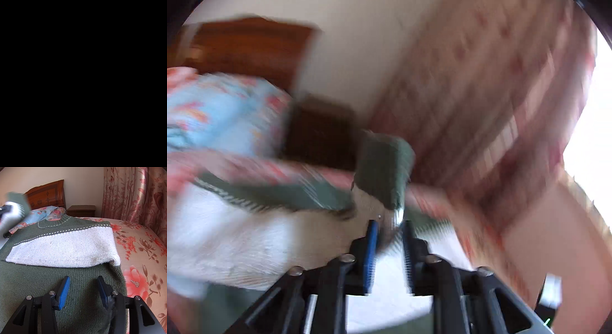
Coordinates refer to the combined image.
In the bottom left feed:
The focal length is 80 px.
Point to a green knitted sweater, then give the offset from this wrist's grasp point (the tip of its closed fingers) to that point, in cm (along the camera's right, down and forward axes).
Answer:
[36,286], offset (-8.6, 1.7, -1.3)

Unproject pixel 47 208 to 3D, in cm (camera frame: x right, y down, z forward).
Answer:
(-58.5, -70.7, 107.4)

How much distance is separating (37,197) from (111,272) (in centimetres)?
186.0

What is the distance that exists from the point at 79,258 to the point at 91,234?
7.2cm

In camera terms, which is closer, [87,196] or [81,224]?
[81,224]

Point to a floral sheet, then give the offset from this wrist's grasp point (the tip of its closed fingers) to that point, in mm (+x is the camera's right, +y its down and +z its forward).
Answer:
(142,264), offset (142, -16, 22)

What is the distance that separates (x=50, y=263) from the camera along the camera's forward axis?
14.4 centimetres

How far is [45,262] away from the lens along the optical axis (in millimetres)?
145

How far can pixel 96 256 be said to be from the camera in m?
0.142

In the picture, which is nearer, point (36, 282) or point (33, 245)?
point (36, 282)

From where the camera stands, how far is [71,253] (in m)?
0.156

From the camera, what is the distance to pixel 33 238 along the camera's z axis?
7.91 inches

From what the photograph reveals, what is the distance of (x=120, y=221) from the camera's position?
0.308 m

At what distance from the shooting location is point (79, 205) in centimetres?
139.3

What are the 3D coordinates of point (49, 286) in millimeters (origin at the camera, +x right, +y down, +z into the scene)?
(-58, 60, 116)

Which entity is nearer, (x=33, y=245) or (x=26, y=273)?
(x=26, y=273)

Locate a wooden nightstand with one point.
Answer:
(81,210)

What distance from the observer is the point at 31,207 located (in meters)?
1.287

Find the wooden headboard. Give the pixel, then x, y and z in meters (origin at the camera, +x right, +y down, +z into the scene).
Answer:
[47, 196], at (-0.691, -1.079, 1.181)

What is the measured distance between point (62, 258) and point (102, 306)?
0.363 ft

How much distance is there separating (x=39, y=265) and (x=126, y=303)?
167 mm
